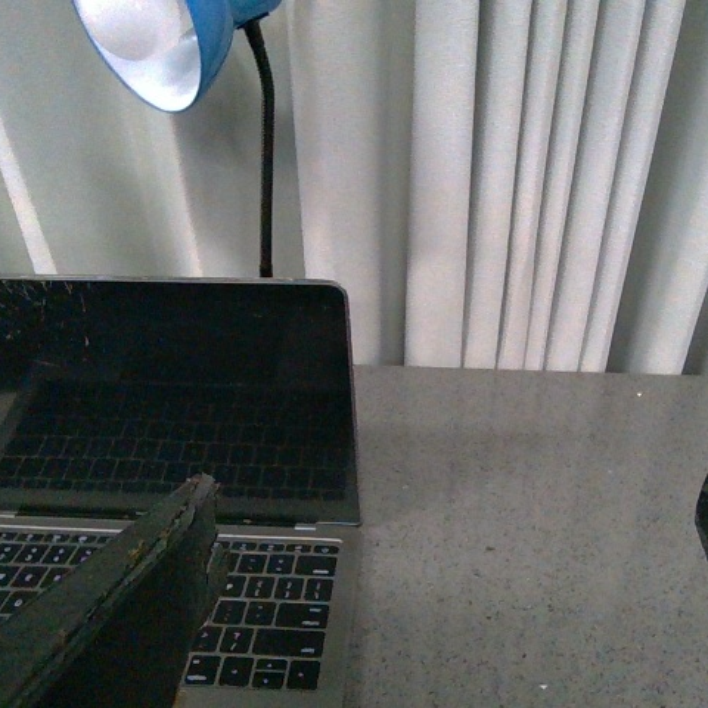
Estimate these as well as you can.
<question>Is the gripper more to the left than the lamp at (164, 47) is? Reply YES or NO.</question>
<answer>NO</answer>
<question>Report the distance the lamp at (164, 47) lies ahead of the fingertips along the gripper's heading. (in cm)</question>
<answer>Roughly 32.4 cm ahead of the tips.</answer>
